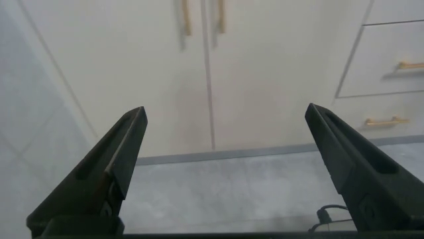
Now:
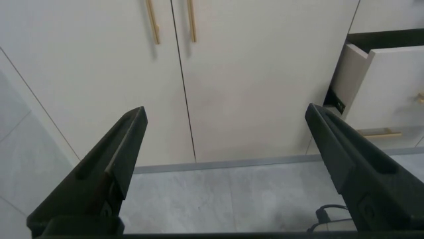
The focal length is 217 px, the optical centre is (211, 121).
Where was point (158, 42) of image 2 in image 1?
[188, 34]
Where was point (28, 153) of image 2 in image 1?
[61, 141]
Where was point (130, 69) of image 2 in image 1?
[160, 59]
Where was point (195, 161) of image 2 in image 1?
[213, 150]
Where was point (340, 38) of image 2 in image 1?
[355, 29]
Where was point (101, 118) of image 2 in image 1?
[127, 108]
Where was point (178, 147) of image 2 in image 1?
[198, 136]
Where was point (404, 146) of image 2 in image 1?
[411, 134]
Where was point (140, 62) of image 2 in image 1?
[169, 53]
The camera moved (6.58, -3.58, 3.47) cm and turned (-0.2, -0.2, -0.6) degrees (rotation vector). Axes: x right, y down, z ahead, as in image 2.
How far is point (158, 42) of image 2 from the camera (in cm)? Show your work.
Match in image 1: (188, 34)
Lens distortion: small
Without the rotation = (188, 34) rotated by (0.2, 0.2, 0.6) degrees = (190, 33)
Disparity in x = 190 - 158 = 32 px
Pixels from centre = 190 - 211 = -21 px
Depth = (focal length · move right - pixels from centre · move ahead) / disparity = (217 · 6.58 - (-21) · 3.47) / 32 = (1427.86 - (-72.87)) / 32 = 1500.73 / 32 = 46.9 cm
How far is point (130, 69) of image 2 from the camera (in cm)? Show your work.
Match in image 1: (160, 59)
Lens distortion: small
Without the rotation = (160, 59) rotated by (0.2, 0.2, 0.6) degrees = (161, 58)
Disparity in x = 161 - 130 = 31 px
Pixels from centre = 161 - 211 = -50 px
Depth = (focal length · move right - pixels from centre · move ahead) / disparity = (217 · 6.58 - (-50) · 3.47) / 31 = (1427.86 - (-173.5)) / 31 = 1601.36 / 31 = 51.7 cm
